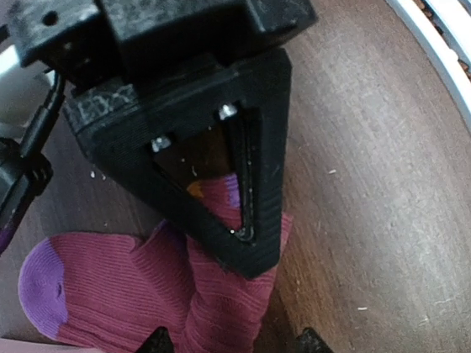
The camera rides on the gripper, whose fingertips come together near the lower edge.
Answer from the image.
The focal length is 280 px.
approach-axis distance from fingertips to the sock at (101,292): 2.0 inches
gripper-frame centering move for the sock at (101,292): Left: 3.2 inches, down: 1.2 inches
